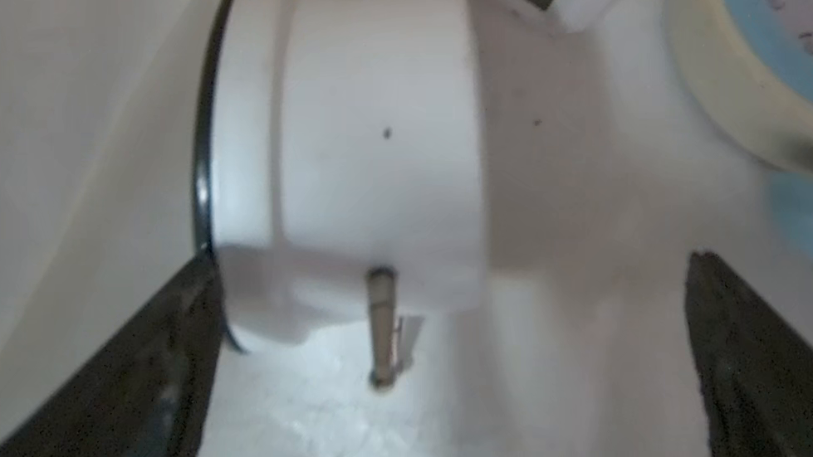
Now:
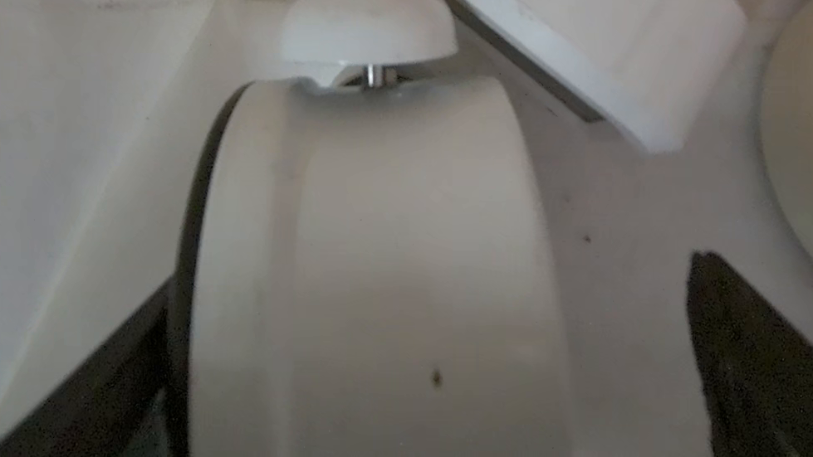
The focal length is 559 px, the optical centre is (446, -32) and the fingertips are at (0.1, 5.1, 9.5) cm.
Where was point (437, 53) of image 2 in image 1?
out of view
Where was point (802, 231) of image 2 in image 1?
[698, 92]
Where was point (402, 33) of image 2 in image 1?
out of view
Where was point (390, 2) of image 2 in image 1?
out of view
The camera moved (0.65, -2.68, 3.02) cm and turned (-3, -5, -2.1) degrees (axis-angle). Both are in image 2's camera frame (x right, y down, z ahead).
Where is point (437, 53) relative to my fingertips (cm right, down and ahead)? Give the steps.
Match in image 1: out of view, so can't triangulate
Depth by eye ≈ 9.0 cm
Right of the camera = (x − centre x) × depth / focal length = (437 − 446) × 9.0 / 559 = -0.1 cm
Down from the camera = (y − centre y) × depth / focal length = (53 − (-32)) × 9.0 / 559 = 1.4 cm
Offset = (right, down, depth) − fingertips = (-0.1, 1.4, 9.0) − (0.1, 5.1, 9.5) = (-0.2, -3.7, -0.5) cm
Would the fingertips close on that exact spot? no
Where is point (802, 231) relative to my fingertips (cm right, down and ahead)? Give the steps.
Match in image 1: (698, 92)
Lens distortion: small
Without the rotation = (698, 92) rotated by (3, 5, 2.1) degrees = (752, 77)
Disparity in y = 77 − 231 = -154 px
Pixels from centre = 77 − (-32) = 109 px
Depth = (focal length × move down − pixels from centre × move ahead) / disparity = (559 × (-2.68) − 109 × 3.02) / (-154) = (-1498.12 − 329.18) / (-154) = -1827.3 / (-154) = 11.9 cm
Right of the camera ≈ 7.6 cm
Down from the camera ≈ 5.3 cm
Offset = (right, down, depth) − fingertips = (7.6, 5.3, 11.9) − (0.1, 5.1, 9.5) = (7.5, 0.2, 2.4) cm
Would the fingertips close on that exact spot? no
